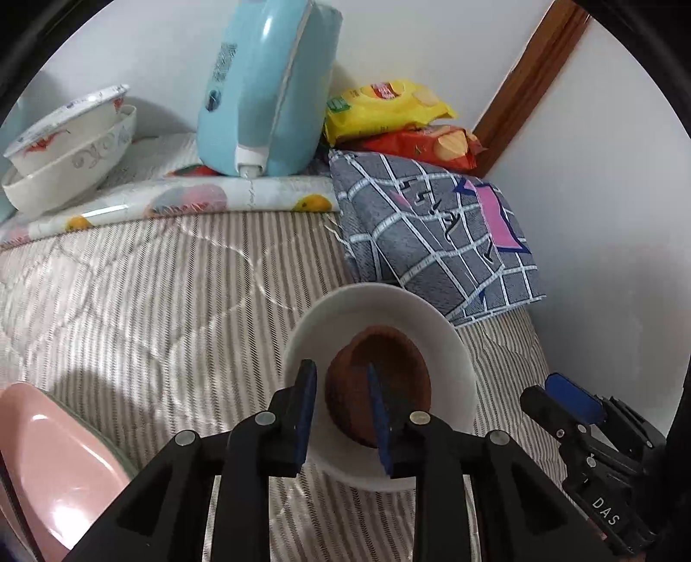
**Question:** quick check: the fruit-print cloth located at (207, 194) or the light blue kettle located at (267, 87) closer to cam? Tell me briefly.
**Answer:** The light blue kettle is nearer.

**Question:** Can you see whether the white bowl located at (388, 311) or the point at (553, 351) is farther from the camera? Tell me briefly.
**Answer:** My answer is the point at (553, 351).

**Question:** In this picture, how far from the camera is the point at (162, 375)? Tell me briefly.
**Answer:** It's roughly 14.7 centimeters from the lens.

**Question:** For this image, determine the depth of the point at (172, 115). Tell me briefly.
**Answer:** Roughly 25.3 centimeters from the viewpoint.

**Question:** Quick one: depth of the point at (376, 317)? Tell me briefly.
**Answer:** I'd estimate 17.6 centimeters.

